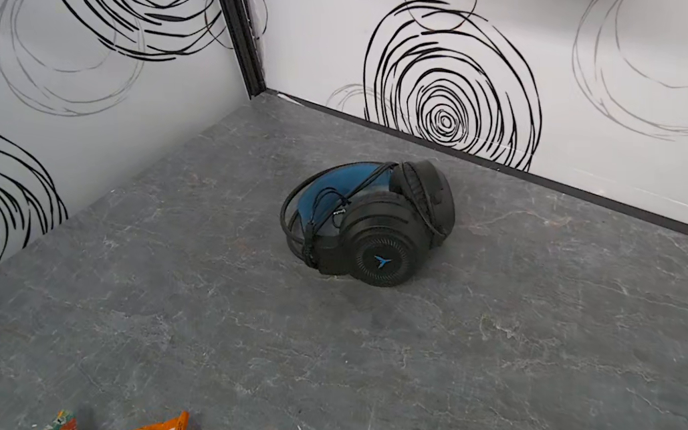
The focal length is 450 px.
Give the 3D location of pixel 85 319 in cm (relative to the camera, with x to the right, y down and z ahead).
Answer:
(-29.7, 11.2, 55.8)

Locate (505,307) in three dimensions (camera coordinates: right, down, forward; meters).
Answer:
(0.175, 0.092, 0.471)

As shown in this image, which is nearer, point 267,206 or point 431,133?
point 267,206

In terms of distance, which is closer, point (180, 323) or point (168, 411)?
point (168, 411)

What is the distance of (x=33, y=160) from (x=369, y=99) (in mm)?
524

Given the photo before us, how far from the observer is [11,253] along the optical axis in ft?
2.384

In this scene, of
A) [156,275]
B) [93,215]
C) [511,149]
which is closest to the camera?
[156,275]

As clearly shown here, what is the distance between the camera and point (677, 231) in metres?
0.511

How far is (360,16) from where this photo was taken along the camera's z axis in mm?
708

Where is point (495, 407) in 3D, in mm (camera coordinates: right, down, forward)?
(139, 163, 402)

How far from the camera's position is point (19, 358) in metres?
0.535

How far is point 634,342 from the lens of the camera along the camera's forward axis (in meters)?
0.419

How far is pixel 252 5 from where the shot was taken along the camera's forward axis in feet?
2.832

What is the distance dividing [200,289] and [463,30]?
0.468 m

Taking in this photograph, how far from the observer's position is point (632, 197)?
0.558 m

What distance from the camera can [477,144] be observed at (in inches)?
27.06

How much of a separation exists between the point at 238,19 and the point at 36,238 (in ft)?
1.592

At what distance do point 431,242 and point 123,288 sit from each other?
0.381m

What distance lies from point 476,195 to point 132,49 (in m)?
0.596

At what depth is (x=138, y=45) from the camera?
2.518 feet

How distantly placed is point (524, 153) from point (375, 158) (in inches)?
8.79

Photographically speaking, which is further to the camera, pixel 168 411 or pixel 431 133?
pixel 431 133

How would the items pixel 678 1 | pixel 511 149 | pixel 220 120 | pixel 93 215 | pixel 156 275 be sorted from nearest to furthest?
pixel 678 1 → pixel 156 275 → pixel 511 149 → pixel 93 215 → pixel 220 120
